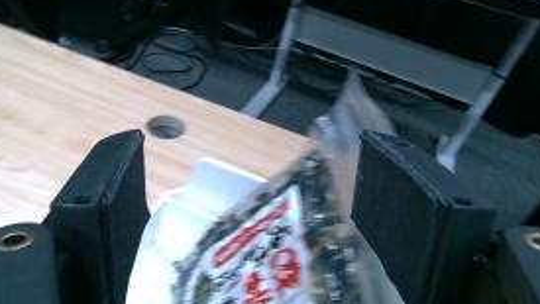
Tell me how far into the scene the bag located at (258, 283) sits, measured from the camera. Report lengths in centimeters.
24.9cm
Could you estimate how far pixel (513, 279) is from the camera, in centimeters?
6.9cm
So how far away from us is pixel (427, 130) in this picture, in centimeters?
190.0cm
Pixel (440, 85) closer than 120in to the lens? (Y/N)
Y
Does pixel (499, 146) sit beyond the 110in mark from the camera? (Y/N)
N
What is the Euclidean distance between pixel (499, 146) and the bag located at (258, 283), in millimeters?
1966mm
